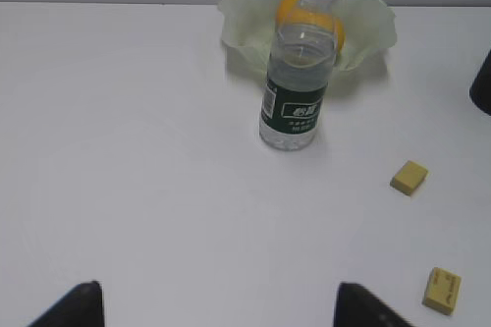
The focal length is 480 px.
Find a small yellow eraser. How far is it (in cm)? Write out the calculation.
Location: (443, 288)
Endpoints: (437, 310), (447, 271)
Apparent size = √((447 - 437)² + (310 - 271)²) = 40 px
True size ≈ 3.3 cm
Depth = focal length · true size / apparent size = 480 · 3.3 / 40 = 39.6 cm
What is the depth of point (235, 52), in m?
0.61
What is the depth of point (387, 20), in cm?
57.6
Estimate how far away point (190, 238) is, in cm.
42.2
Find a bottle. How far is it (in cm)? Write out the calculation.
Location: (302, 53)
Endpoints: (271, 53), (333, 64)
Apparent size = √((333 - 271)² + (64 - 53)²) = 63 px
True size ≈ 5.6 cm
Depth = focal length · true size / apparent size = 480 · 5.6 / 63 = 42.7 cm
